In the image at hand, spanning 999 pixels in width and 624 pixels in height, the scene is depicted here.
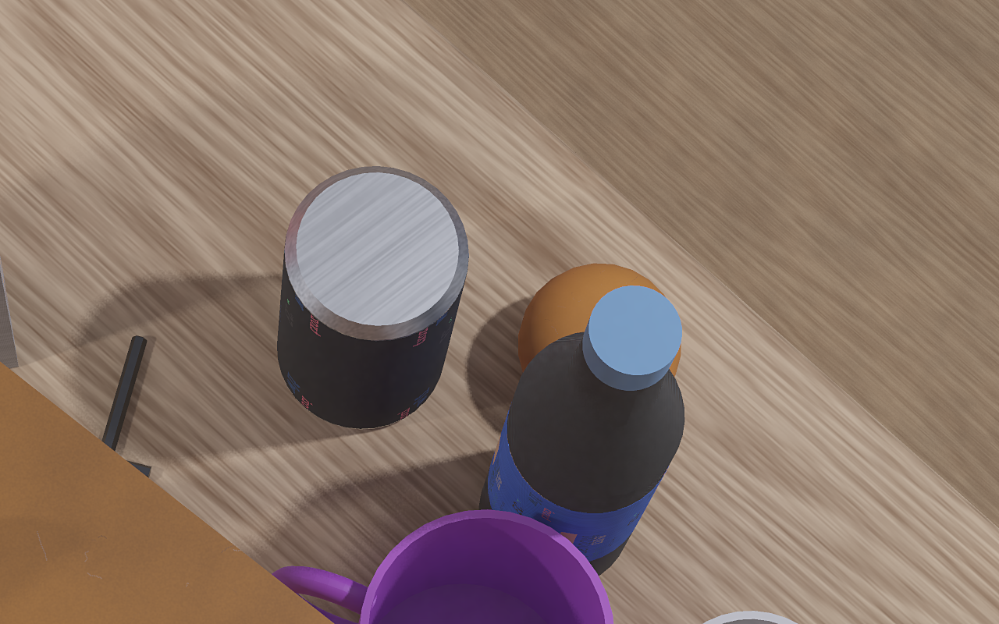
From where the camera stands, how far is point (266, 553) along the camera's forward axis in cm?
116.4

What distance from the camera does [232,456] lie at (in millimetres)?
1175

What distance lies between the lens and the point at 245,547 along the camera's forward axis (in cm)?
116.4

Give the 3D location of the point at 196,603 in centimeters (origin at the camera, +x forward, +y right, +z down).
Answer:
(82.7, -8.3, 8.0)

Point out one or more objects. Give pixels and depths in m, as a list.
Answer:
- bottle (594, 426): 1.009 m
- can (369, 296): 1.072 m

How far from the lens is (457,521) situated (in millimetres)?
1066

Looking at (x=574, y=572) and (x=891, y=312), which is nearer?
(x=574, y=572)

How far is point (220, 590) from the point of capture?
0.829 meters

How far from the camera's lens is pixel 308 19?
1236 millimetres

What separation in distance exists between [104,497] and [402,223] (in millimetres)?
271

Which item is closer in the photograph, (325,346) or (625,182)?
(325,346)

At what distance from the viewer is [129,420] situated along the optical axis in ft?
3.856

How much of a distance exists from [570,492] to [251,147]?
24.9 cm

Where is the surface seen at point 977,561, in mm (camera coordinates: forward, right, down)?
(1189, 188, 98)

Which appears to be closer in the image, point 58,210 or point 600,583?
point 600,583

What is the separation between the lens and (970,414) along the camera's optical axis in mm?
1881

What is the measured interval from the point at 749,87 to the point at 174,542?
3.779 feet

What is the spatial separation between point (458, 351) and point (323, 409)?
6.4 centimetres
